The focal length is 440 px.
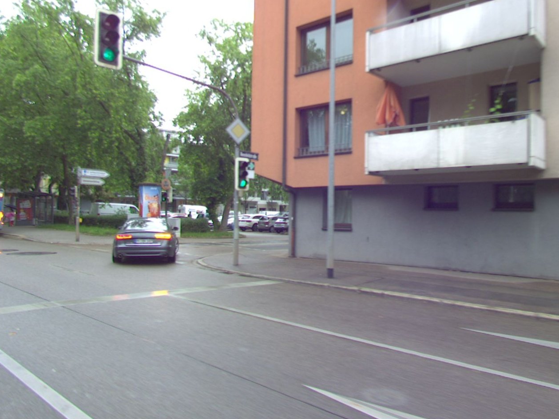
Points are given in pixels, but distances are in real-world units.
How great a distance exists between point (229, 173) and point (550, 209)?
86.9 ft

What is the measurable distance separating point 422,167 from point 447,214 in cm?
177

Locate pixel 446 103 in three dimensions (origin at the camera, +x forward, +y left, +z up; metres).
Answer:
(12.30, -4.80, 2.97)

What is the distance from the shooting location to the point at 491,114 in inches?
375

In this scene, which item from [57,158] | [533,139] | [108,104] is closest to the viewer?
[533,139]

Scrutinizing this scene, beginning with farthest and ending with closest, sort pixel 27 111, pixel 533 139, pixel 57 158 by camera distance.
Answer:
pixel 57 158, pixel 27 111, pixel 533 139

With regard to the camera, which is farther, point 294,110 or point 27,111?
point 27,111

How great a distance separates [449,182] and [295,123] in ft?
19.0

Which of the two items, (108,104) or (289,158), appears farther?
(108,104)

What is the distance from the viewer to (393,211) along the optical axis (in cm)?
1278

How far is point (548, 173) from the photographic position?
9563mm

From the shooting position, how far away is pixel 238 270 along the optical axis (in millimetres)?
13102

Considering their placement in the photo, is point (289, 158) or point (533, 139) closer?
point (533, 139)

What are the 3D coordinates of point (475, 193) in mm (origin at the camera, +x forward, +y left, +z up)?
(11101, -5111, 398)

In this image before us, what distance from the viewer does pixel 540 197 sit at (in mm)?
10008

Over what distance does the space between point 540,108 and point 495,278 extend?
414 centimetres

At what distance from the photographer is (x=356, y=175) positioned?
43.4 feet

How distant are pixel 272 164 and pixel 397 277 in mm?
6649

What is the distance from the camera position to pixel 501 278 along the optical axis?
33.9 feet

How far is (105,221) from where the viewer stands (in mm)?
34749

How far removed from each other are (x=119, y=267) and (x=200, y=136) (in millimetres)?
17827

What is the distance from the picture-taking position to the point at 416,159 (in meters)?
10.8

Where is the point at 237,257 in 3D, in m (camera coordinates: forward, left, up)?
(16.57, 1.50, -1.72)
